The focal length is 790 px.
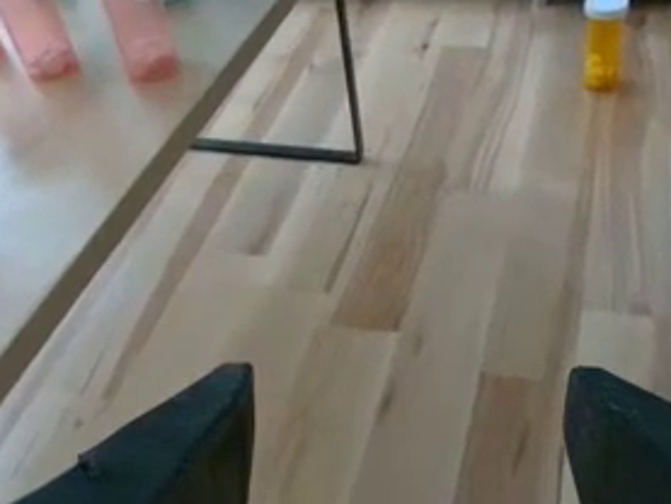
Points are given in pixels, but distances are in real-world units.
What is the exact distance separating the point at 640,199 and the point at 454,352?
152 mm

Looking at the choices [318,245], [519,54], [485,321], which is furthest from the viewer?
[519,54]

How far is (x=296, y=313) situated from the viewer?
1.386 feet

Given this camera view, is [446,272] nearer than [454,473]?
No

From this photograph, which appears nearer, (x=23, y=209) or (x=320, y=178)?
(x=23, y=209)

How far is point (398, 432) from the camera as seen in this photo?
359mm

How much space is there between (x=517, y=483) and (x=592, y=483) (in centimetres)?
24.9

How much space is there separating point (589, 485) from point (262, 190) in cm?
42.2

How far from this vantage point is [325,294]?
42.9cm

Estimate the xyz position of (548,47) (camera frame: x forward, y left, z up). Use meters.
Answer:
(0.579, -0.158, 0.151)

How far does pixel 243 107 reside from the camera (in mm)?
580

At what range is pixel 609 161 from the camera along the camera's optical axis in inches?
18.66

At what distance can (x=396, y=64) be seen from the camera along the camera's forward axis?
59.4 centimetres

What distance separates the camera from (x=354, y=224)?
46.8 centimetres

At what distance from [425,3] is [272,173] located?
23.9 cm

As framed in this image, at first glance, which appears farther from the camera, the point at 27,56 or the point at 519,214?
the point at 519,214

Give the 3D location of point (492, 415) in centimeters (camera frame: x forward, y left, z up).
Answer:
(35.7, -7.2, -7.5)

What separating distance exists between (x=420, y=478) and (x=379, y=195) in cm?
19.7

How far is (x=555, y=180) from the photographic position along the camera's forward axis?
0.470 meters

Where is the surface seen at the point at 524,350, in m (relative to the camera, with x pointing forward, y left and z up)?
(0.381, -0.093, -0.048)

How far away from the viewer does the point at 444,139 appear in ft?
1.691

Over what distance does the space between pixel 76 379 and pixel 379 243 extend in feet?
0.592

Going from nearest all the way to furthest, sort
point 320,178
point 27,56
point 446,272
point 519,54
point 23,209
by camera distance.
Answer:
point 23,209 < point 27,56 < point 446,272 < point 320,178 < point 519,54
